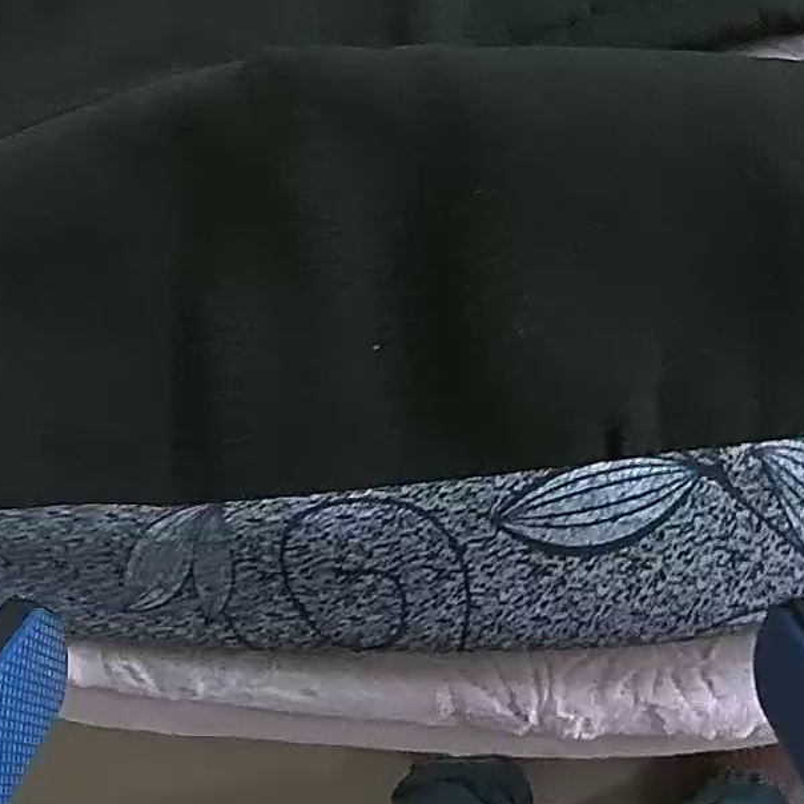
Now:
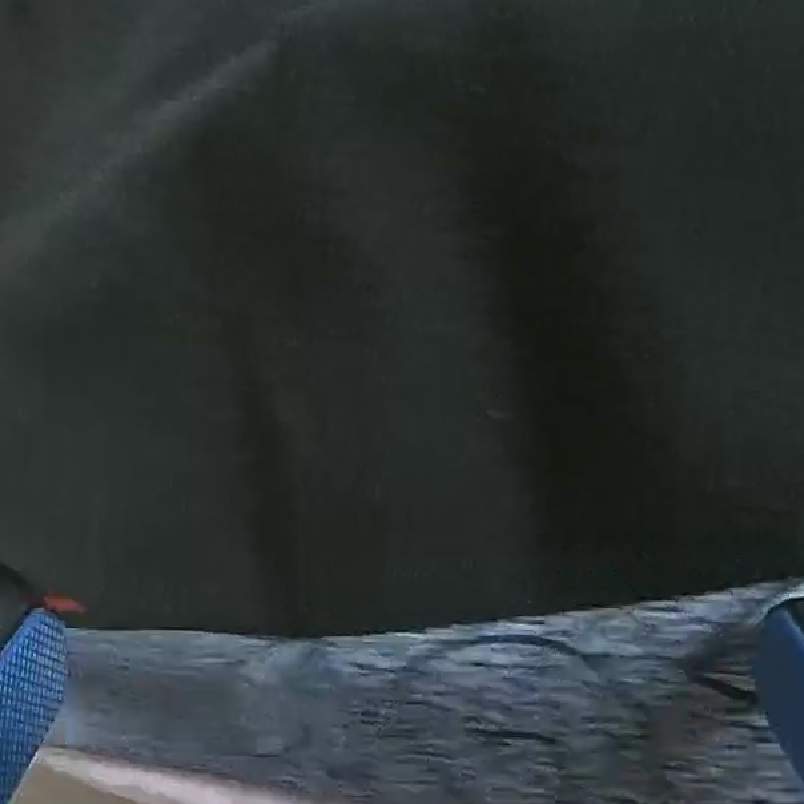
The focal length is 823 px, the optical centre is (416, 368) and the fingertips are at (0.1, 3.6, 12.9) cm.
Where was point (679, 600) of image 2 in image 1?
[492, 476]
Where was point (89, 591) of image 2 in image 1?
out of view
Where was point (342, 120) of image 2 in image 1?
[300, 133]
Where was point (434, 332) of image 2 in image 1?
[346, 291]
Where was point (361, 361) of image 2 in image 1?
[286, 306]
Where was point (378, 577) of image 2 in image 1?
[276, 456]
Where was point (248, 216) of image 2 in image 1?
[206, 189]
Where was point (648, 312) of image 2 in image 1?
[496, 293]
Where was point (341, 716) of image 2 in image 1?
[228, 564]
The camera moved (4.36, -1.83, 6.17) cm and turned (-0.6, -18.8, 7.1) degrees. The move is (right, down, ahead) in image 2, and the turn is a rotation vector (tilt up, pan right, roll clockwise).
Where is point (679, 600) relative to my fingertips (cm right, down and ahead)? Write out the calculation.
Same point in image 1: (492, 476)
Lens distortion: too large to triangulate
Depth by eye ≈ 12.2 cm
Right of the camera ≈ 4.2 cm
Down from the camera ≈ 3.7 cm
From the fingertips = (right, down, depth) − fingertips = (4.2, 3.7, 12.2) − (0.1, 3.6, 12.9) = (4.1, 0.1, -0.7) cm
Would the fingertips close on that exact spot? maybe
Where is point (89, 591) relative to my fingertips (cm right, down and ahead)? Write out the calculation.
Same point in image 1: out of view, so can't triangulate
Depth by eye ≈ 21.1 cm
Right of the camera ≈ -9.1 cm
Down from the camera ≈ 6.2 cm
From the fingertips = (right, down, depth) − fingertips = (-9.1, 6.2, 21.1) − (0.1, 3.6, 12.9) = (-9.2, 2.6, 8.2) cm
Would the fingertips close on that exact spot? no
